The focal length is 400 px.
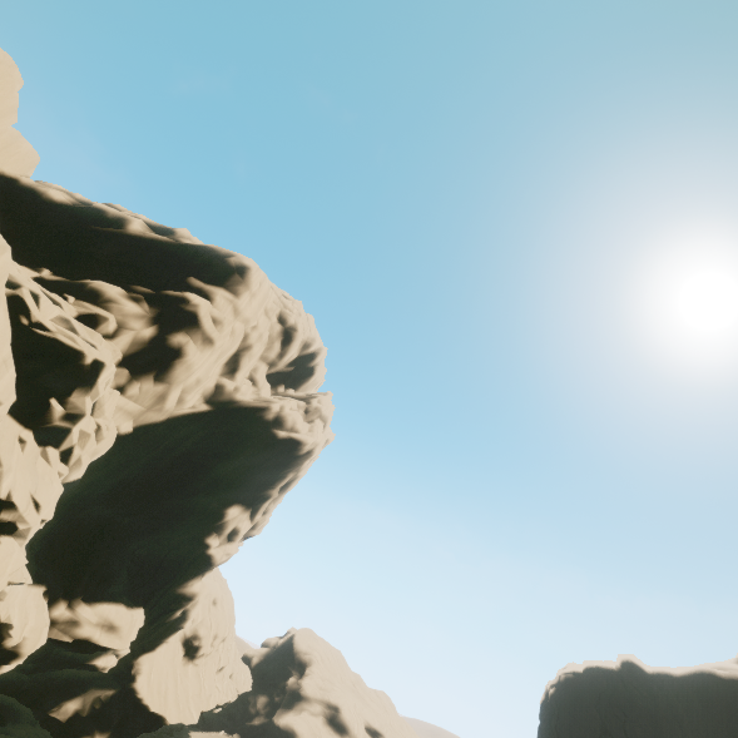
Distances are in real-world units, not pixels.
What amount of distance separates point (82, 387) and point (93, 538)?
18.3 metres

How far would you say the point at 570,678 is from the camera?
44.4 metres

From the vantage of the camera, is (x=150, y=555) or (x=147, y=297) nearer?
(x=147, y=297)

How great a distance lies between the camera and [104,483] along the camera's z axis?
27299 millimetres

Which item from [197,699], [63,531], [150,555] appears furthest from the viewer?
[197,699]

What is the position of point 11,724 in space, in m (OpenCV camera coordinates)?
(-29.07, 28.94, 32.19)

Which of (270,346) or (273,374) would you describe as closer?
(270,346)

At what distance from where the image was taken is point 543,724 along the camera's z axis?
4405 centimetres

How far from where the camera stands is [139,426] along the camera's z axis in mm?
25602

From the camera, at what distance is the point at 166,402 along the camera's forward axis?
84.5 feet

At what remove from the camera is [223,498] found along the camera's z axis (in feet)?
112

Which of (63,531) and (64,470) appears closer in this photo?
(64,470)

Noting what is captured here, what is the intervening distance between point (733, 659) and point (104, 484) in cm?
5389

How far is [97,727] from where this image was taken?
2965 centimetres

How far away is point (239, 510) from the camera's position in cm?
3574

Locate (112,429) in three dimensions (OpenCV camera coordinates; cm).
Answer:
(-1370, 321, 2124)

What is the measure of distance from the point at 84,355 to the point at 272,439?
18.5 meters

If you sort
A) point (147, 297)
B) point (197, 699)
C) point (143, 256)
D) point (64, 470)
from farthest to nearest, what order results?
point (197, 699), point (143, 256), point (147, 297), point (64, 470)

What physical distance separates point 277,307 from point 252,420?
9.86 metres

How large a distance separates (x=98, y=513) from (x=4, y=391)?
66.6 feet

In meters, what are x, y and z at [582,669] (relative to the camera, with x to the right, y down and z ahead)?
(23.77, 33.65, 44.71)

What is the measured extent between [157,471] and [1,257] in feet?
68.4

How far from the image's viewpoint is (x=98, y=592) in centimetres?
2888
